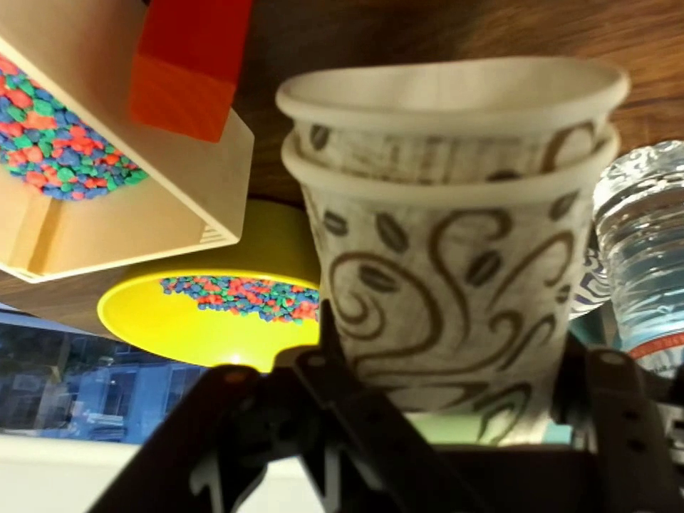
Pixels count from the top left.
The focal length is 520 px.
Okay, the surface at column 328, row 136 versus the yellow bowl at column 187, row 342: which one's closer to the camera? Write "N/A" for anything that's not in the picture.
Looks like the surface at column 328, row 136.
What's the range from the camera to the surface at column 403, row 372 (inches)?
Somewhere near 4.6 inches.
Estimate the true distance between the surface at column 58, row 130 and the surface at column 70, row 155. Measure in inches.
Around 0.6 inches.
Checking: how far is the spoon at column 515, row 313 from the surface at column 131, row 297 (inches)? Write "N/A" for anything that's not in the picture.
N/A
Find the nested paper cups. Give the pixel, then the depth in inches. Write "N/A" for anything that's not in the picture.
column 443, row 285, 4.0 inches
